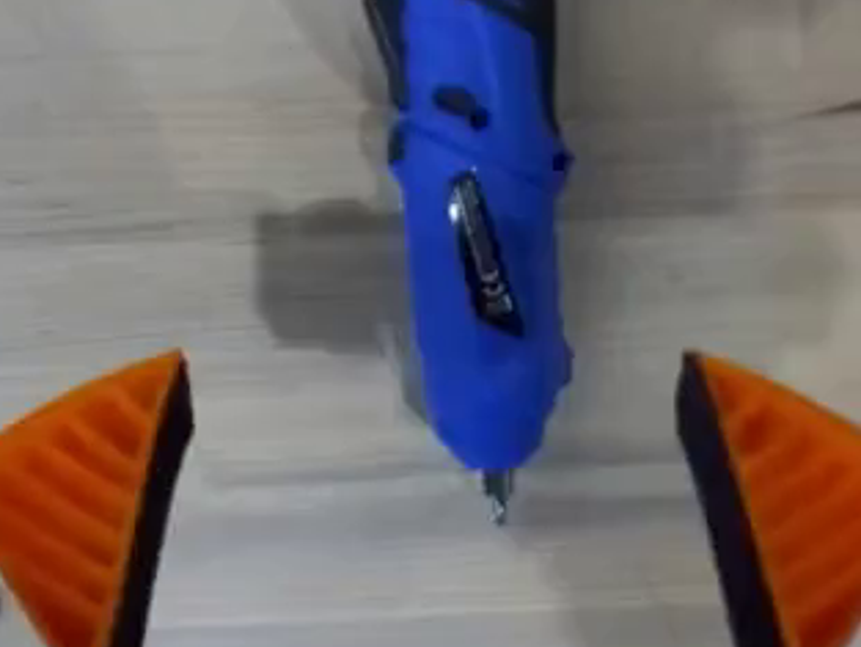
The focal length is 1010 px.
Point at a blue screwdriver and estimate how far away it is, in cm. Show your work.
Pixel: (460, 12)
Endpoints: (403, 202), (561, 186)
Apparent size = sqrt((561 - 403)**2 + (202 - 186)**2) = 159 px
Actual size ~ 4.7 cm
Distance from the camera = focal length * actual size / apparent size = 1010 * 4.7 / 159 = 29.9 cm
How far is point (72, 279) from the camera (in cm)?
33.7
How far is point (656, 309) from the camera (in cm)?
34.5
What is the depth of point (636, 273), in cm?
34.1
